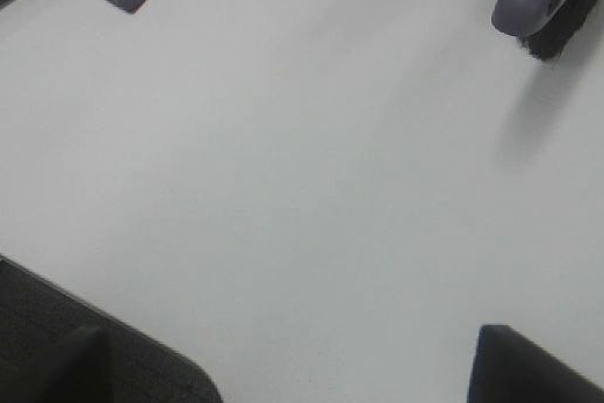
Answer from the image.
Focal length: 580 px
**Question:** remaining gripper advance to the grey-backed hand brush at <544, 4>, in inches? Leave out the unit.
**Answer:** 8.7

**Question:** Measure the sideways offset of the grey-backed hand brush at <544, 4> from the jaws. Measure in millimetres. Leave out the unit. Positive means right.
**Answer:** 136

